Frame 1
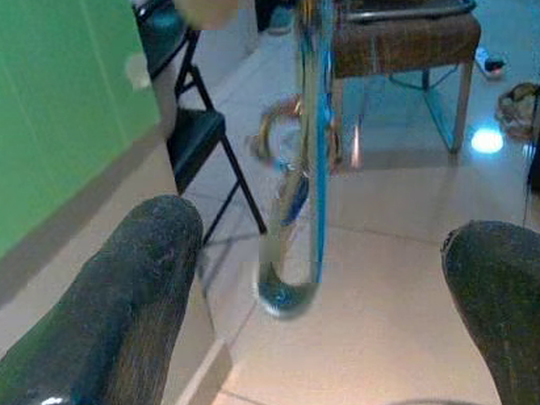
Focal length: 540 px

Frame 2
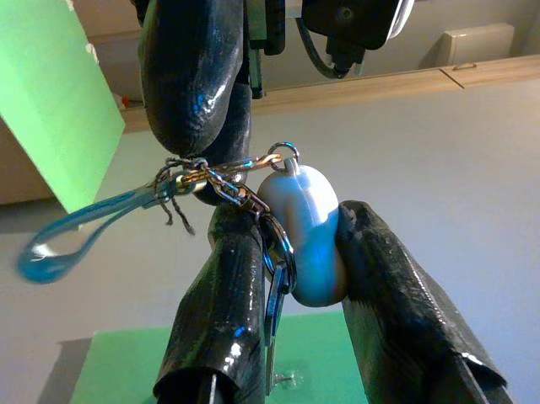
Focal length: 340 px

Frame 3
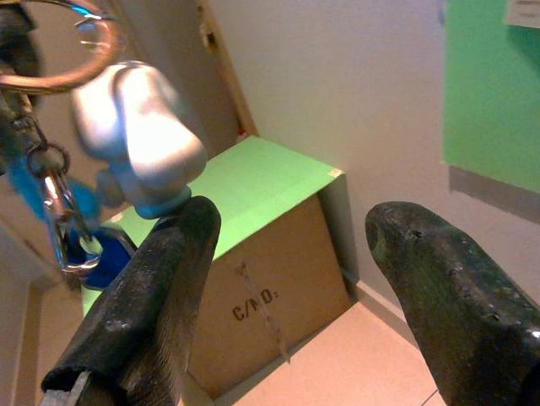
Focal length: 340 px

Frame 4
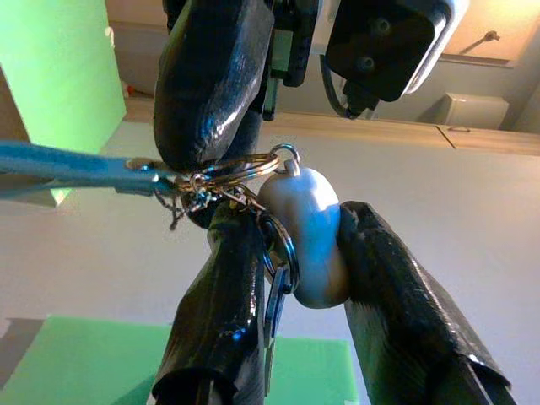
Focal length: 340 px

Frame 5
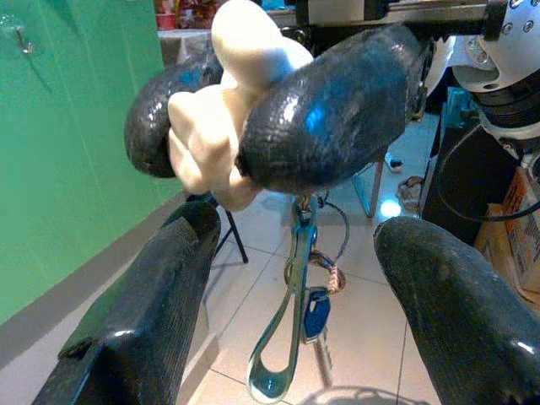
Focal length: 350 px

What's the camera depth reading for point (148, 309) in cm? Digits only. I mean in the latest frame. 6.1
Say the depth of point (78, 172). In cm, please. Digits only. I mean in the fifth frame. 48.4
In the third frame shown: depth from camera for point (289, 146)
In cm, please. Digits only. 95.9
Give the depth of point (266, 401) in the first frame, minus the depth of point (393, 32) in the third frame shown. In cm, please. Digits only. 56.6
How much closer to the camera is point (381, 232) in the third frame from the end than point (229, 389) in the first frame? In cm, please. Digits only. 96.3
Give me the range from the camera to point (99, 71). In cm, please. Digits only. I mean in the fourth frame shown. 87.7
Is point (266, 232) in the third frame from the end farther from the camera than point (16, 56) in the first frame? yep
